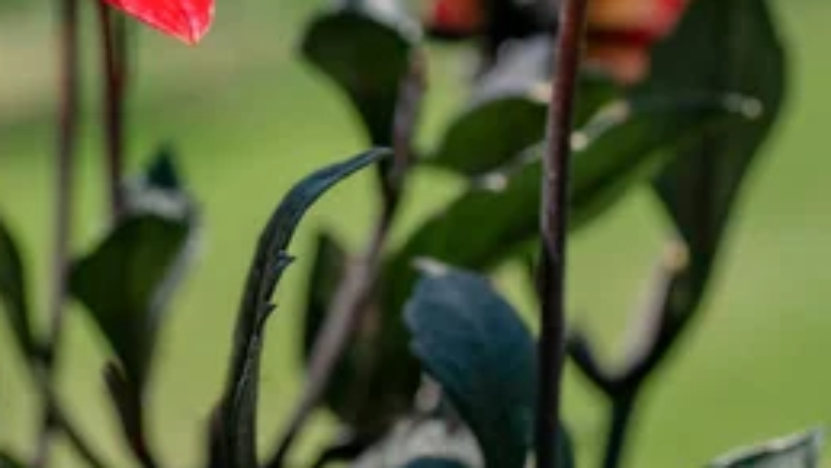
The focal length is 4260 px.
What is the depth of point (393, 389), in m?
0.66
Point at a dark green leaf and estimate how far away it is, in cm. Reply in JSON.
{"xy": [729, 149], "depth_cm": 67.3}
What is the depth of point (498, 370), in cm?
58.2
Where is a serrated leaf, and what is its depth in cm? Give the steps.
Position in the image: (591, 177)
Edges: (409, 254), (749, 104)
Apparent size = √((749 − 409)² + (254 − 104)²) = 372 px
Physical size ≈ 5.6 cm
Depth = focal length × physical size / apparent size = 4260 × 5.6 / 372 = 64.1 cm
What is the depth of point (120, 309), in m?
0.64
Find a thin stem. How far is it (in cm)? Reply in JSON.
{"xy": [553, 312], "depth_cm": 54.5}
